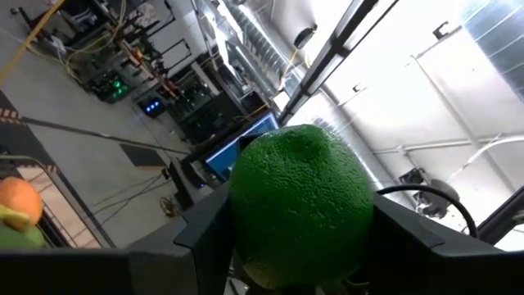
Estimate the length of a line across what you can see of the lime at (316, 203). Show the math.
Physical size ≈ 4.5 cm
Endpoints: (233, 215), (372, 196)
Apparent size = √((372 − 233)² + (215 − 196)²) = 140 px
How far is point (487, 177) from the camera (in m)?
2.751
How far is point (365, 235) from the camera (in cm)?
8.1
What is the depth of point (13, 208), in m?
0.386
